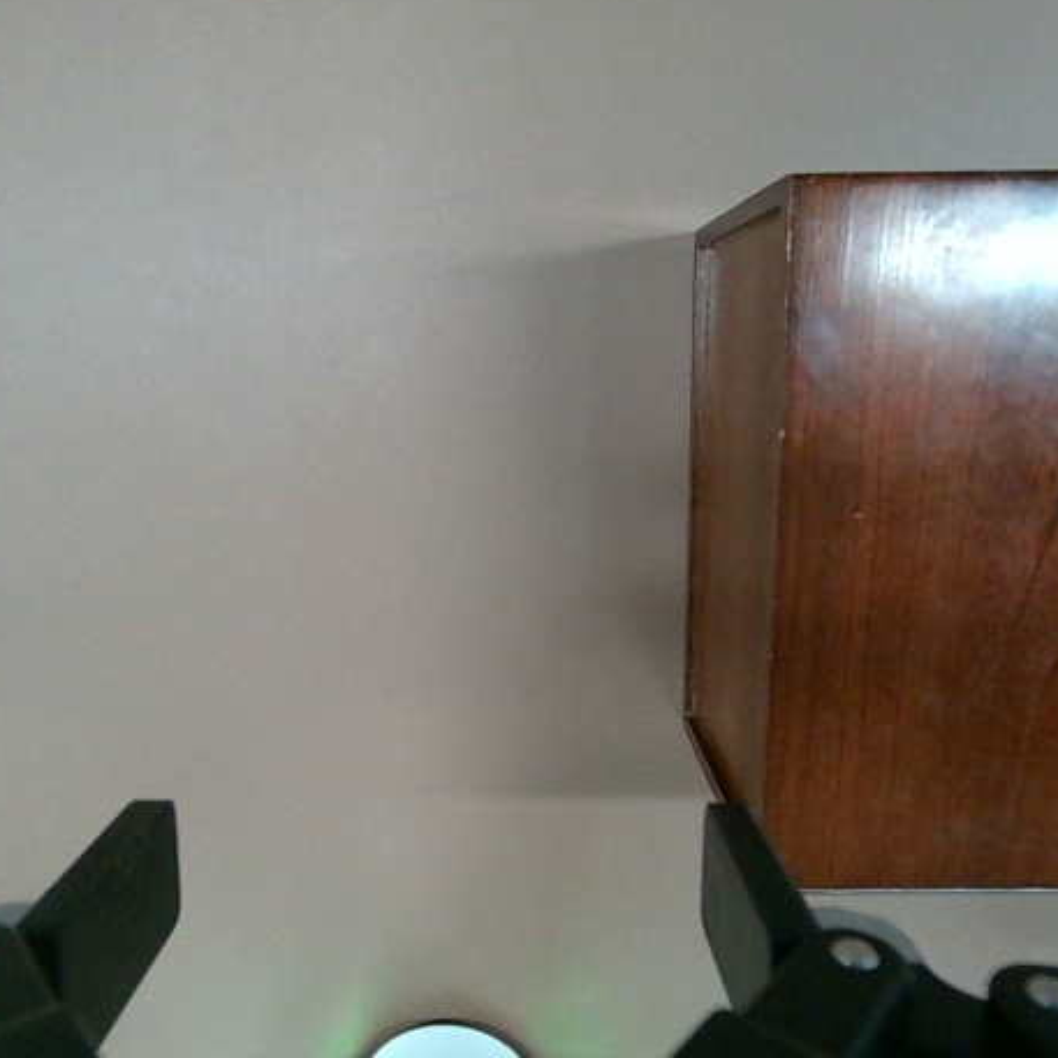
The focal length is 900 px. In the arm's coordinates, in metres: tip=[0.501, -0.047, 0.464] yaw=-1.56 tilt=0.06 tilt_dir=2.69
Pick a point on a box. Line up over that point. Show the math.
Box: at (975, 526)
Spot straight below the gripper: (500, 505)
Error right in the picture ≈ 0.224 m
Error up in the picture ≈ 0.015 m, ignoring height (the point only appears below the landing spot because of the viewpoint)
Picture right, in the arm's axes = (cos(yaw), sin(yaw)) = (cos(-1.56), sin(-1.56)) = (0.011, -1.000)
Picture up, in the arm's axes = (-sin(yaw), cos(yaw)) = (1.000, 0.011)
Move = error right · picture right + error up · picture up = 0.224 · (0.011, -1.000) + 0.015 · (1.000, 0.011) = (0.017, -0.224) m
Goal = tip + move = (0.501, -0.047) + (0.017, -0.224) = (0.518, -0.271) m
Length of the move = √(0.017² + (-0.224)²) = 0.225 m
Already lined up (within 0.02 m)? 0.225 ≥ 0.02, so no
